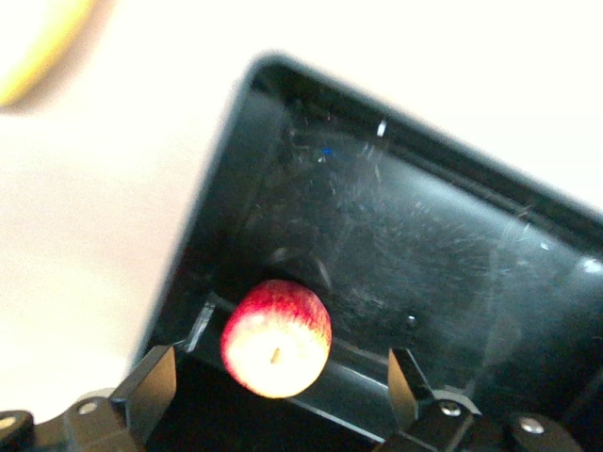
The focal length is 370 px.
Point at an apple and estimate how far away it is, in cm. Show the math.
Pixel: (277, 337)
Endpoints: (252, 390), (304, 287)
Size in the image = √((304 − 252)² + (390 − 287)²) = 115 px
Real size ≈ 7.4 cm
Distance = focal length × real size ÷ size in the image = 370 × 7.4 ÷ 115 = 23.8 cm
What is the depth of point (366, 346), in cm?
28.8
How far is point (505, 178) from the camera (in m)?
0.175
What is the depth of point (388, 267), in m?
0.271
